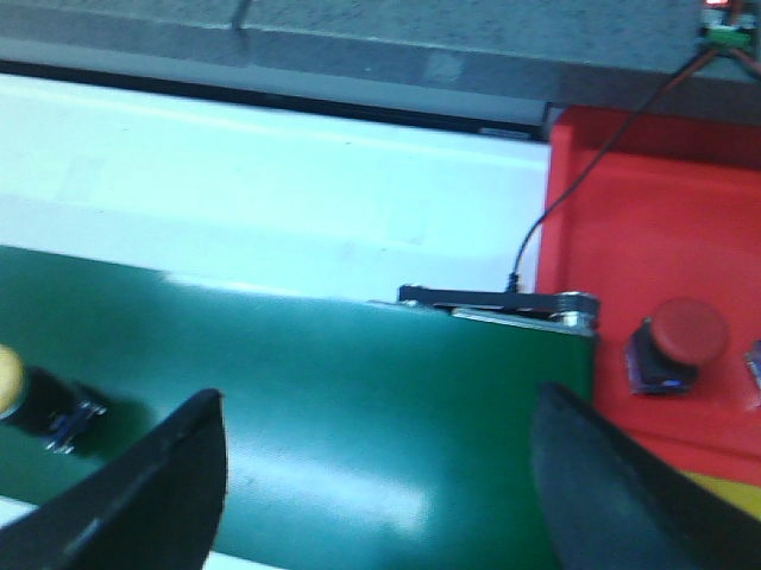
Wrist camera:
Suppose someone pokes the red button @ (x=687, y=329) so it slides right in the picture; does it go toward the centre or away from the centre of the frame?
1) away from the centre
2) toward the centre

1) away from the centre

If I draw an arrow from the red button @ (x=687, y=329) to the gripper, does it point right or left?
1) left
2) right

1) left

